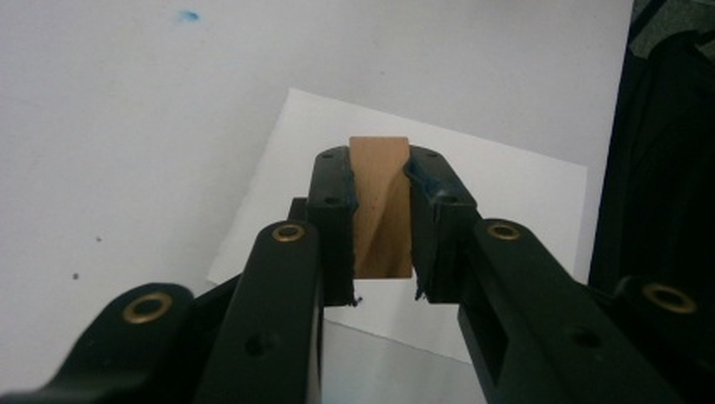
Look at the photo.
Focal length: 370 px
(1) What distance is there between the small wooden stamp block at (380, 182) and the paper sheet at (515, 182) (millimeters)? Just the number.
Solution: 93
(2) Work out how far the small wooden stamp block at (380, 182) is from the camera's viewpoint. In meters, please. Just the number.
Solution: 0.104
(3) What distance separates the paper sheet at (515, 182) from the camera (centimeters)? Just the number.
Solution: 17.0
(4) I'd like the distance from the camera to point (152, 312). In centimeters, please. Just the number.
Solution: 5.9
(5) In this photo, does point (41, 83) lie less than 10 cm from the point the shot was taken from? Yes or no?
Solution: no
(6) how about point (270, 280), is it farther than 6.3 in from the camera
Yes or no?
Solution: no
